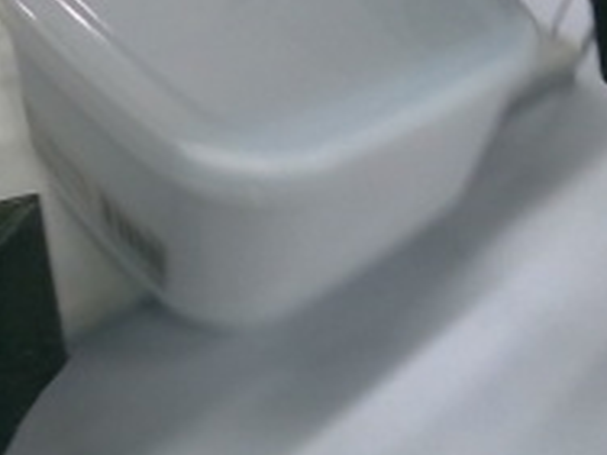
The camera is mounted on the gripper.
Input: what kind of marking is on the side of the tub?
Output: a blurry, dark barcode-like patch
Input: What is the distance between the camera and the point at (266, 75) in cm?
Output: I'd say 16.4cm.
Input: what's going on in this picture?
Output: it's a blurry close-up of a white, rounded-corner container sitting on a pale surface, with dark shapes at the left and right edges.
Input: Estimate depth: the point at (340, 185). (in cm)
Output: That's 15.7cm.
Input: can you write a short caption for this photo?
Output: a white plastic-looking tub on a light surface, seen up close.
